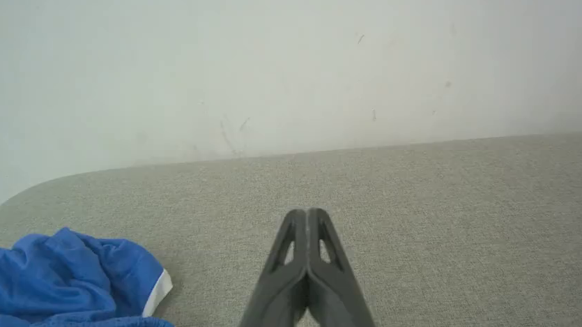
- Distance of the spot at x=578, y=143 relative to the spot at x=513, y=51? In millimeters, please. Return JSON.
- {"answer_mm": 190}
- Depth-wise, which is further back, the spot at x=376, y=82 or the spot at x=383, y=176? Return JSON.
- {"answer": "spot at x=376, y=82"}
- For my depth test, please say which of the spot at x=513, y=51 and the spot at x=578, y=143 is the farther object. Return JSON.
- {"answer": "spot at x=513, y=51"}
